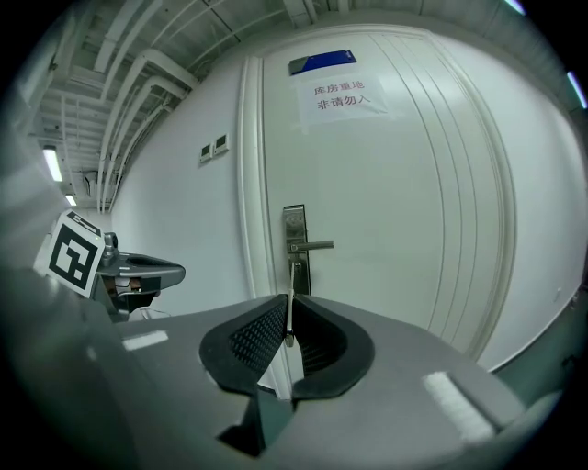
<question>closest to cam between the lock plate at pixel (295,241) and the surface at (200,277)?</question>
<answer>The lock plate at pixel (295,241) is closer to the camera.</answer>
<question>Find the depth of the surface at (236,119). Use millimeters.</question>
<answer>480 mm.</answer>
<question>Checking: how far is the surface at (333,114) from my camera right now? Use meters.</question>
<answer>Looks like 0.356 m.</answer>
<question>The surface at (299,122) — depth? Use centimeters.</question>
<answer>I'd estimate 39.5 cm.</answer>
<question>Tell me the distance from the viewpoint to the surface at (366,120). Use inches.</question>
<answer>The camera is 12.8 in from the surface at (366,120).</answer>
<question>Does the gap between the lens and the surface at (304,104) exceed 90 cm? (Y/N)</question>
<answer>N</answer>
